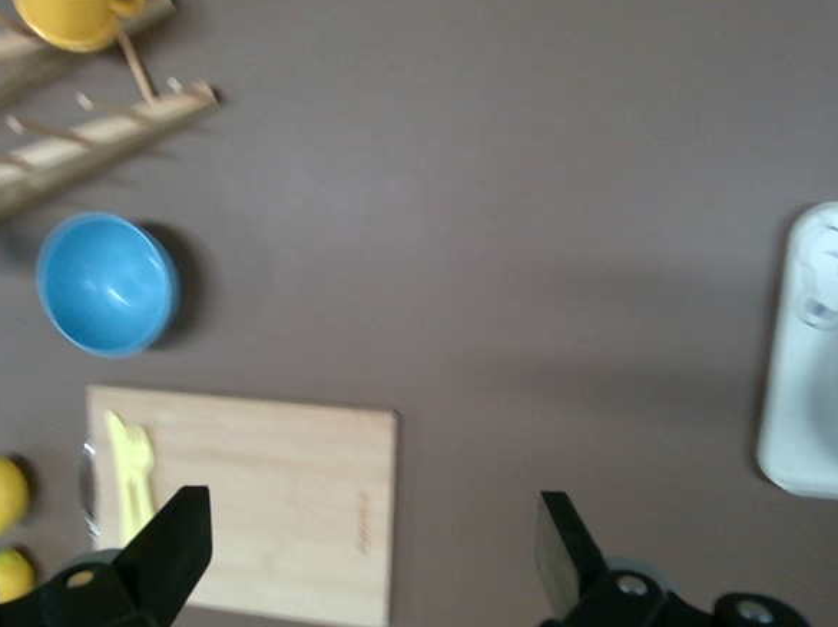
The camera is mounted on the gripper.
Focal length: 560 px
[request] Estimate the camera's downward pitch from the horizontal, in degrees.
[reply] 80
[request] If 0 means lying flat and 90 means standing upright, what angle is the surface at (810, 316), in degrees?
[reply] 1
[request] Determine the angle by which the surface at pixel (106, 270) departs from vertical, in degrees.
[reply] 66
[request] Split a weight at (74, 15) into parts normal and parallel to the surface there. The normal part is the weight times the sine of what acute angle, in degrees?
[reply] 13
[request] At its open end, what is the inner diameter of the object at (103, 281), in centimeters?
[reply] 12
